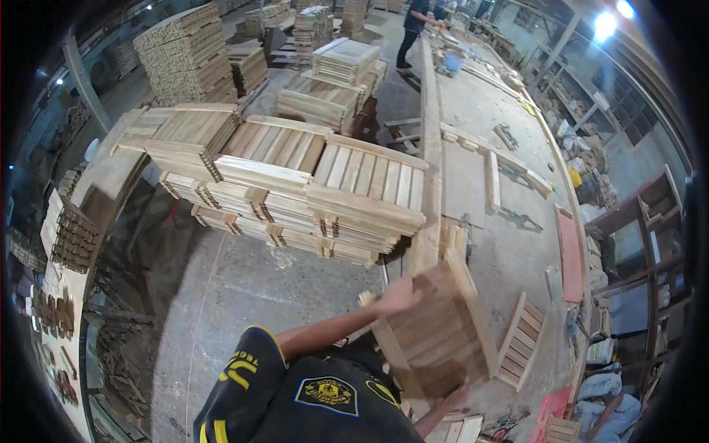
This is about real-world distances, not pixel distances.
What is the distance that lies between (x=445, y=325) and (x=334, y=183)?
1.894 feet

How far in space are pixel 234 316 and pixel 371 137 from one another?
182.0 cm

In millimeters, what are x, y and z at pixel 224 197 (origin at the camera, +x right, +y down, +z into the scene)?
(-580, -139, 891)

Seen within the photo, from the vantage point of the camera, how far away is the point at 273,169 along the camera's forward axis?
0.77 meters

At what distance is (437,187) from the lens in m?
0.93

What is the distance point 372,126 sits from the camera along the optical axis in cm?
197.7

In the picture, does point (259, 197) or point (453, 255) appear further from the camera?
point (259, 197)

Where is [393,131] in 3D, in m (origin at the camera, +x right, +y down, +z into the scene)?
(0.375, -0.917, 1.979)

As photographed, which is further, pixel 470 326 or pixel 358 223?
pixel 358 223

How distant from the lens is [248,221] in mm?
1184

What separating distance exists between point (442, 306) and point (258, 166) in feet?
2.49

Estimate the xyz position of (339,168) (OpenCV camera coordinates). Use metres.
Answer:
(-0.054, -0.220, 0.812)

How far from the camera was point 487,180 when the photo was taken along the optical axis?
105.3 centimetres

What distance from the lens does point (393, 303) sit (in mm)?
458

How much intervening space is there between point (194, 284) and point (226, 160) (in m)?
1.03

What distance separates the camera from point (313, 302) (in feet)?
4.59

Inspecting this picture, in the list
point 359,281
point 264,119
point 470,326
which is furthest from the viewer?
point 359,281

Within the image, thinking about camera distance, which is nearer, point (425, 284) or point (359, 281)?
point (425, 284)

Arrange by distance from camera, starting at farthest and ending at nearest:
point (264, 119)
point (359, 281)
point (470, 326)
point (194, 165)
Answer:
1. point (359, 281)
2. point (264, 119)
3. point (194, 165)
4. point (470, 326)

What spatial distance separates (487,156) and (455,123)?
28.7 centimetres

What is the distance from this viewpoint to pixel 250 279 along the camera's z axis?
1.38 metres

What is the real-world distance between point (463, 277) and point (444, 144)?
0.83 metres

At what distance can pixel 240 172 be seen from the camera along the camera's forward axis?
76.2 cm
